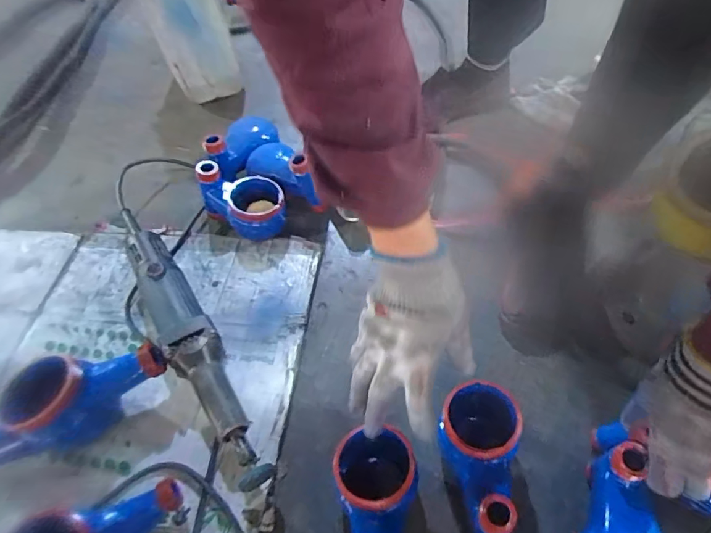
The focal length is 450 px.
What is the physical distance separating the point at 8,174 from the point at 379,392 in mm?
823

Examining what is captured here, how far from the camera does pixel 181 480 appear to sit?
0.504 m

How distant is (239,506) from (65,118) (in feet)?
2.631

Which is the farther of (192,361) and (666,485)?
(192,361)

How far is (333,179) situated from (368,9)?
0.114m

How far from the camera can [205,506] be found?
491 millimetres

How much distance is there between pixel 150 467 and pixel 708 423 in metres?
0.541

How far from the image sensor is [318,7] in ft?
0.752

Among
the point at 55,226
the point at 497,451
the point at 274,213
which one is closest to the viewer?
the point at 497,451

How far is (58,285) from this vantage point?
0.700 m

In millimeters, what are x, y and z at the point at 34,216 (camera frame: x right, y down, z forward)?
(-506, -79, 767)

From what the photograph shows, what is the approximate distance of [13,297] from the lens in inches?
26.89

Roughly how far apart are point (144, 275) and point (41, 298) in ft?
0.692

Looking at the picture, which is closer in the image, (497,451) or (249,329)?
(497,451)

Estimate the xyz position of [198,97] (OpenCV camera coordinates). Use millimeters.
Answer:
(-289, -315, 872)

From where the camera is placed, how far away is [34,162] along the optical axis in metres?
0.872

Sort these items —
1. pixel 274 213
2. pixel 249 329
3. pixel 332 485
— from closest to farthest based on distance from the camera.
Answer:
pixel 332 485
pixel 249 329
pixel 274 213

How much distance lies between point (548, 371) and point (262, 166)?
0.515m

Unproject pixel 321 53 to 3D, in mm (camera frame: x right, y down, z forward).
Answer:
(-17, -113, 243)

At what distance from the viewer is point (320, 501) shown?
494 mm

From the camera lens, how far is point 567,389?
526 mm

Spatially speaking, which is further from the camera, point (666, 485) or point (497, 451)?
point (497, 451)

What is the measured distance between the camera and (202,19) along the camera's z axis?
772 mm
